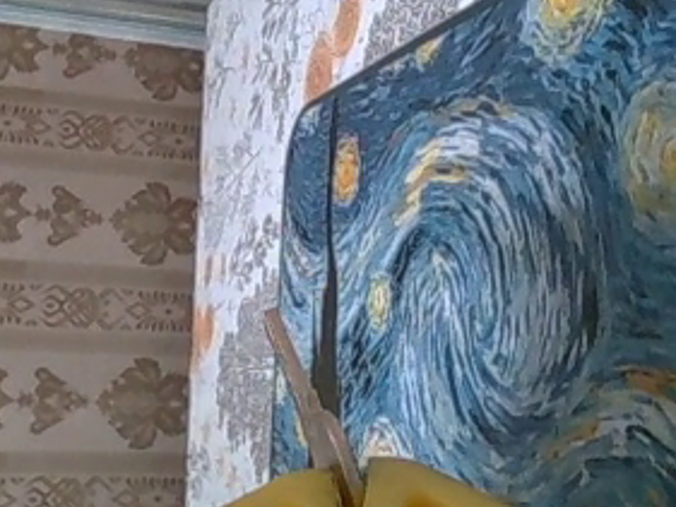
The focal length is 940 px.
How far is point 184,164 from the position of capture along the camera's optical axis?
785 mm

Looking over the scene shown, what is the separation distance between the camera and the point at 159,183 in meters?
0.78

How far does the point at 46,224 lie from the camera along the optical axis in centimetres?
74.2

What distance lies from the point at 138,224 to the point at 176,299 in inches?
2.68

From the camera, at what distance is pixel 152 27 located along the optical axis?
2.558 feet

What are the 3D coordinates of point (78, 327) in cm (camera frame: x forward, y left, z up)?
(73.8, 20.2, -5.7)

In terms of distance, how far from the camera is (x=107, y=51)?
779 mm

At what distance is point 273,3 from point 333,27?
11.9 cm

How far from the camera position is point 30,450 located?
0.71m

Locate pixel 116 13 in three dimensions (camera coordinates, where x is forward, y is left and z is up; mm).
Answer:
(765, 184, 200)

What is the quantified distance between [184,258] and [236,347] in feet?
0.80

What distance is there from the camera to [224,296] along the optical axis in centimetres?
58.3

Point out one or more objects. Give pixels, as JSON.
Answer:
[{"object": "key", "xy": [301, 402]}]

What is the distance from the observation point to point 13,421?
0.71 m
